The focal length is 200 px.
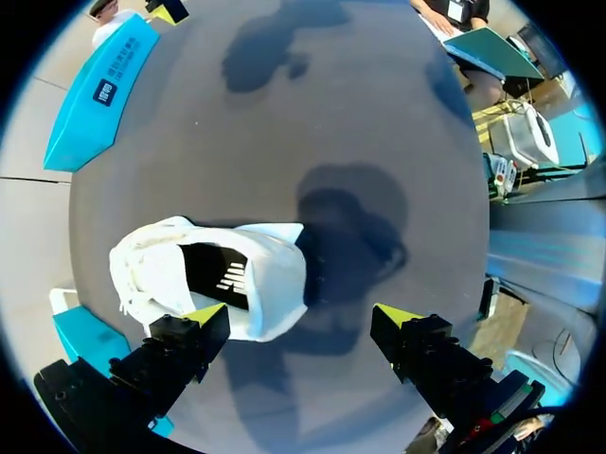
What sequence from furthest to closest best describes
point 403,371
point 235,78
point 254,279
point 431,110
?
point 235,78, point 431,110, point 254,279, point 403,371

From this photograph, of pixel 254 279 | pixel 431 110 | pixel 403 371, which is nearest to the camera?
pixel 403 371

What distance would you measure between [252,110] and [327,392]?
0.39m

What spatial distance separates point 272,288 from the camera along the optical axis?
0.11m

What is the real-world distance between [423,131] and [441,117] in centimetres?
4.7

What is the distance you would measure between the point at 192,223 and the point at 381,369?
1.026 ft

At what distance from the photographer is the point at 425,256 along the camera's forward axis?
19.7 centimetres

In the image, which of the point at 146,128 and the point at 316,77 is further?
the point at 146,128

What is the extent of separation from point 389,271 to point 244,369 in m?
0.23

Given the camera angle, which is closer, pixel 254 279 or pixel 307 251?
pixel 254 279

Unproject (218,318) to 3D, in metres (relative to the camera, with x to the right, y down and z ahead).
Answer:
(-0.041, 0.043, 0.086)

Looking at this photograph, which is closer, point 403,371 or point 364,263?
point 403,371

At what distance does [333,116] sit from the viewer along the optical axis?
0.661 ft

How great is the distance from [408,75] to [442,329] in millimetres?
304

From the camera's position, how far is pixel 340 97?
7.84 inches

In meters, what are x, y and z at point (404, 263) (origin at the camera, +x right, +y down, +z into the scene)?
(0.115, 0.036, 0.201)

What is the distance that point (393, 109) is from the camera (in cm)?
19.3

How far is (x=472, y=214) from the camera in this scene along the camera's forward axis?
0.19m

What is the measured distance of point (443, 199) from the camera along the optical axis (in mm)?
192

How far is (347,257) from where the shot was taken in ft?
0.68

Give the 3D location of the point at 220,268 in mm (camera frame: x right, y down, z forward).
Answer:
(-81, 36, 185)

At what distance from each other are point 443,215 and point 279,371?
0.29 m

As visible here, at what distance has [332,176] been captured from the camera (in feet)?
0.67
